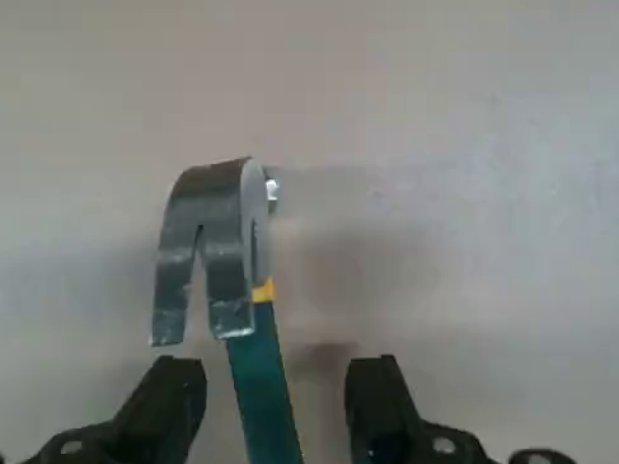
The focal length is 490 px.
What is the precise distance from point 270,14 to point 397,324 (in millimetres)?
141

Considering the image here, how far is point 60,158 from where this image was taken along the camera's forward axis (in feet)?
0.702

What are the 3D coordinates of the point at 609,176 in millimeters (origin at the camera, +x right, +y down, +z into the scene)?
(121, -23, 196)

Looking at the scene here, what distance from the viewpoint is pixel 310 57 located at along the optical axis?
0.206 metres

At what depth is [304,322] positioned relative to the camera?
205mm

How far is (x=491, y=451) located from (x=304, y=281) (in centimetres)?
10.2

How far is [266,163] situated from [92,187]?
7.7 centimetres

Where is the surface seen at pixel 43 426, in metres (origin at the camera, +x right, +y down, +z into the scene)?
(-0.116, 0.085, 0.214)

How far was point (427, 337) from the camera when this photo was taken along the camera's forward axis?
0.201m

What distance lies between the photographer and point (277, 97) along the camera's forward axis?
207 millimetres

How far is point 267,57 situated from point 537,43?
111mm

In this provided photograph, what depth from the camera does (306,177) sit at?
0.205 metres

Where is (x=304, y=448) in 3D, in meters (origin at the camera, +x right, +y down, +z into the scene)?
(-0.002, 0.089, 0.204)

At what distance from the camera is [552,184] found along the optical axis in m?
0.198

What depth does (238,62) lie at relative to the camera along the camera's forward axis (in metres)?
0.208

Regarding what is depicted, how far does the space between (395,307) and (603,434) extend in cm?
9.5

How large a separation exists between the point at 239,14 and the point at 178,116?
5.1 centimetres

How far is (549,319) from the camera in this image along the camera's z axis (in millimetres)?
197
